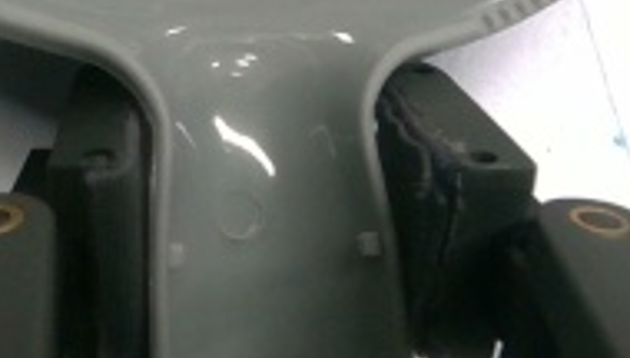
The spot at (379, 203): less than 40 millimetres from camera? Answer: No
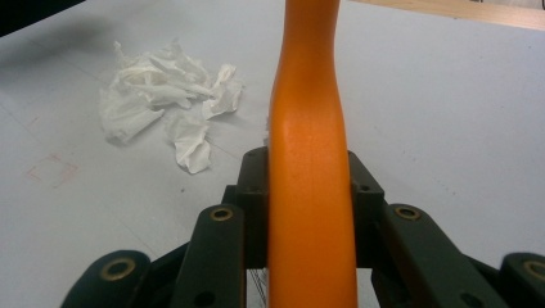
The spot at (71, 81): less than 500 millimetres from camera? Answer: Yes
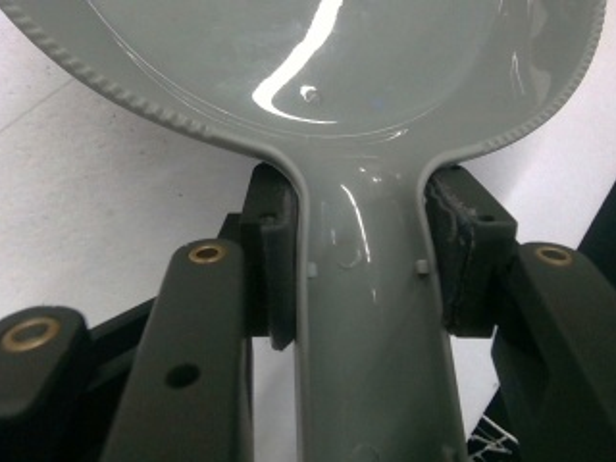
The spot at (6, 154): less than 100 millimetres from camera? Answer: No
